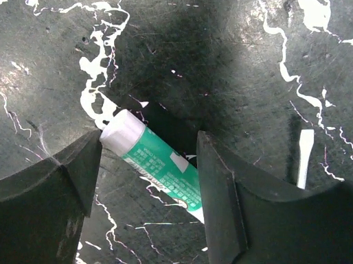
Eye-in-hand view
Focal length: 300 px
How far is the small white strip at pixel (305, 158) from my fingertips?
A. 31.2 centimeters B. 16.1 centimeters C. 8.3 centimeters D. 60.7 centimeters
Answer:
C
What is the fingertip distance to the green glue stick at pixel (163, 168)?
Answer:
1.8 centimeters.
